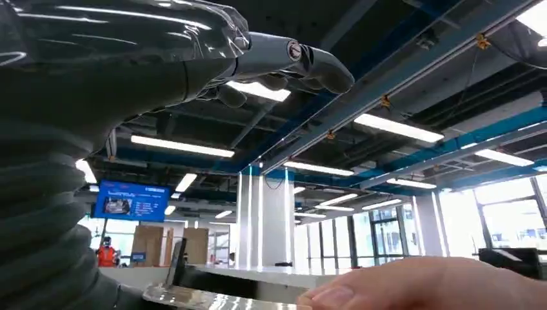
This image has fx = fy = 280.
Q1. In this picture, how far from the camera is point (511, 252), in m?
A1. 2.13

